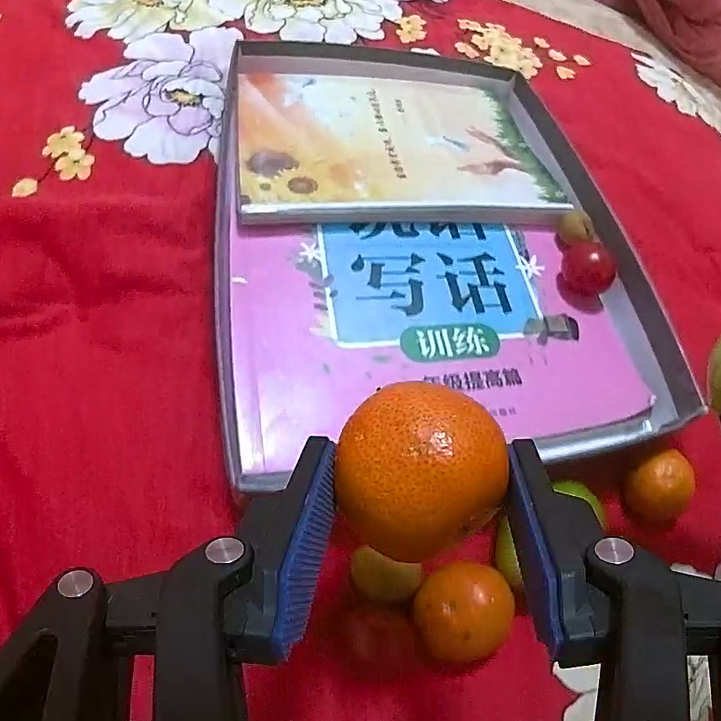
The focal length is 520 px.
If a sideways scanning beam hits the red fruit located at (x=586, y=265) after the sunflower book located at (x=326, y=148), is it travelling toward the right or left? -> right
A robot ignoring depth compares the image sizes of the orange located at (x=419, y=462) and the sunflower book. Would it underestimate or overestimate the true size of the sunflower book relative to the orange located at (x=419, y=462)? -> underestimate
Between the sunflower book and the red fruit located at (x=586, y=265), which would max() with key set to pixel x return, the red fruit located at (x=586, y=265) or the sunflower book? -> the red fruit
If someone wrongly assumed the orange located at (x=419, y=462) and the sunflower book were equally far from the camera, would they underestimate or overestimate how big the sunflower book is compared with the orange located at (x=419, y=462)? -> underestimate
